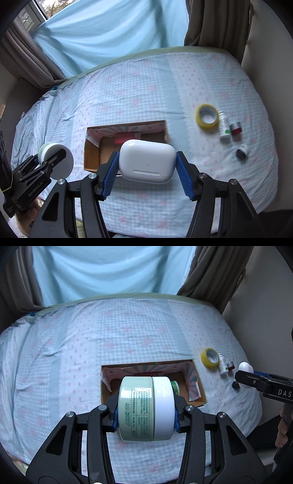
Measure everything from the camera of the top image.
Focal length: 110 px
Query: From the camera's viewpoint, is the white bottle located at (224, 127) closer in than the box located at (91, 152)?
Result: Yes.
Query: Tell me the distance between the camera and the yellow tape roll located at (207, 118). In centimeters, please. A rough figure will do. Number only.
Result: 41
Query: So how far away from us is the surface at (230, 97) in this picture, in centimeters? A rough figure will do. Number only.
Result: 41
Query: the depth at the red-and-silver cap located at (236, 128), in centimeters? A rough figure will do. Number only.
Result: 33
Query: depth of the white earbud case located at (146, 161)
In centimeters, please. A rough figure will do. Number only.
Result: 10
